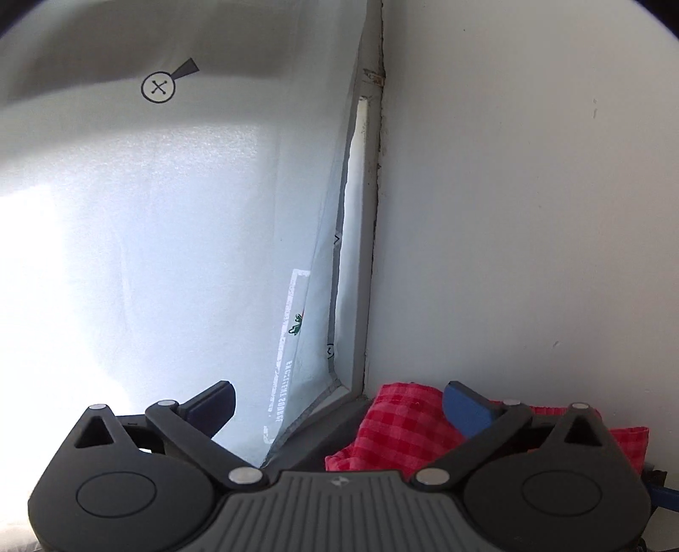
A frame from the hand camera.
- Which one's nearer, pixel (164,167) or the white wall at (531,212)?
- pixel (164,167)
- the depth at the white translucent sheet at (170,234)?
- 21.4 centimetres
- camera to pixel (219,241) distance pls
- 24.3 centimetres
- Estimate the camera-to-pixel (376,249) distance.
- 40.2 centimetres
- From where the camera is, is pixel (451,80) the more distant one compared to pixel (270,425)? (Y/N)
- N
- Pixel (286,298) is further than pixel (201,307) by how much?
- 4.6 centimetres
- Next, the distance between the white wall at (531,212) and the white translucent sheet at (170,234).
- 31.5 centimetres
